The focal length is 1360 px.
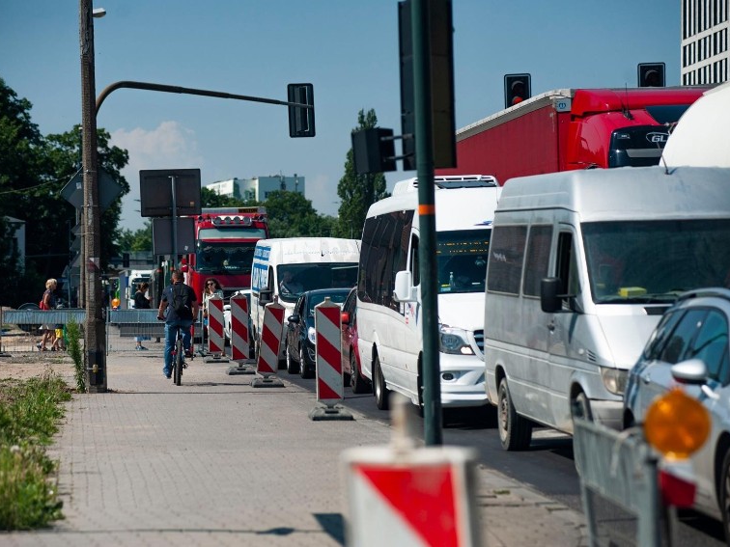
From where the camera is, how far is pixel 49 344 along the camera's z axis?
4184 centimetres

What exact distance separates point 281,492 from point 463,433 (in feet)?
17.7

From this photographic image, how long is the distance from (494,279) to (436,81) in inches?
195

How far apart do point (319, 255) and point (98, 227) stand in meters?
9.74

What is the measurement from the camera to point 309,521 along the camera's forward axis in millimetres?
8824

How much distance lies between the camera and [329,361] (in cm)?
1620

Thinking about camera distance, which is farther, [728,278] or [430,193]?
[728,278]

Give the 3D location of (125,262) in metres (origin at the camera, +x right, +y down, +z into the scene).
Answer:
(-9.50, -0.42, 53.85)

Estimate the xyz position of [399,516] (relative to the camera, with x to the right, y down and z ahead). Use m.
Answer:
(0.11, 0.78, 4.38)

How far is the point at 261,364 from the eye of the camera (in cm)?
2145

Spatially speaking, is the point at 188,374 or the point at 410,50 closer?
the point at 410,50

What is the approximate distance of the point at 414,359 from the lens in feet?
51.9

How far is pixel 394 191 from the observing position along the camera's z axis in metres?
20.3

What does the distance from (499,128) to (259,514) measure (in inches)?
546

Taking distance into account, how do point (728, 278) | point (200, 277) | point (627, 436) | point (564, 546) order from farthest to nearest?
point (200, 277)
point (728, 278)
point (564, 546)
point (627, 436)

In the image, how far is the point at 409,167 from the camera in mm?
9974

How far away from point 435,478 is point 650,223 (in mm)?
8048

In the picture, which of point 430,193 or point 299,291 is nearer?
point 430,193

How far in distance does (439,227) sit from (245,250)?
88.5 feet

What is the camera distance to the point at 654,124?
17.6 metres

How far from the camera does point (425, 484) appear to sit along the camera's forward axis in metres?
4.32

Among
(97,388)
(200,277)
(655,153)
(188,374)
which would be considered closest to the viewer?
(655,153)

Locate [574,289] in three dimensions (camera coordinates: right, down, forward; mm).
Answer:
(1824, 143, 11924)
